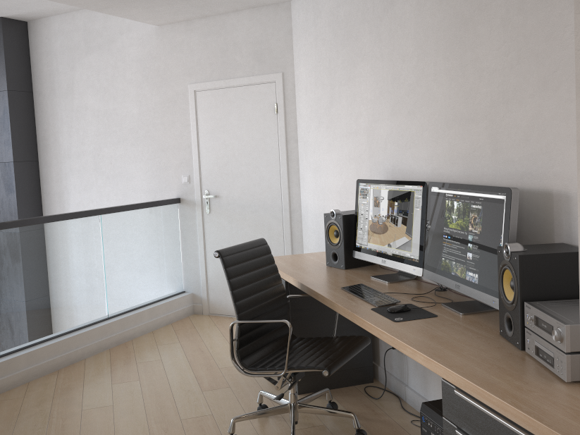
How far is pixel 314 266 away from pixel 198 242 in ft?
7.04

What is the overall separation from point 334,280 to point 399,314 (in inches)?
31.4

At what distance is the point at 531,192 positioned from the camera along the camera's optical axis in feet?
8.03

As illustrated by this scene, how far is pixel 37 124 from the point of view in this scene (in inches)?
261

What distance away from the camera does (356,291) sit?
10.2 ft

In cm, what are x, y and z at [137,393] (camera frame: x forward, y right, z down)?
(395, -96, 111)

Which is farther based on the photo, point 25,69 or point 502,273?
point 25,69

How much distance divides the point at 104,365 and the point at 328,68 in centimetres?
267

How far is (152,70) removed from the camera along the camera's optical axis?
19.1ft

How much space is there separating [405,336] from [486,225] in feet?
1.81

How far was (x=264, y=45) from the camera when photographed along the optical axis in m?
5.24

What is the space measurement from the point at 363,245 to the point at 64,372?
2.37m

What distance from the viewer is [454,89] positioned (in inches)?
114

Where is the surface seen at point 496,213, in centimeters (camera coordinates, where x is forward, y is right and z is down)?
(241, 79, -2)

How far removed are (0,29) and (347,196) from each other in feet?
14.1

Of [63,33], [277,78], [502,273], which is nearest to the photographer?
[502,273]

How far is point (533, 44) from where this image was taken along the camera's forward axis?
2.36 metres

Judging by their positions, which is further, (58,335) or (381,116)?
(58,335)

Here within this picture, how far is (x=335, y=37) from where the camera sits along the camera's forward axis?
4.22 metres

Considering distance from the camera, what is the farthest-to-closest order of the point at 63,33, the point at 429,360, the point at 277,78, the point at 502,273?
the point at 63,33 → the point at 277,78 → the point at 502,273 → the point at 429,360

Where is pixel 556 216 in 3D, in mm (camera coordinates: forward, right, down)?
(2324, 982, -6)

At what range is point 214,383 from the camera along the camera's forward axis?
13.4 feet

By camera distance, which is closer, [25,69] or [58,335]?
[58,335]
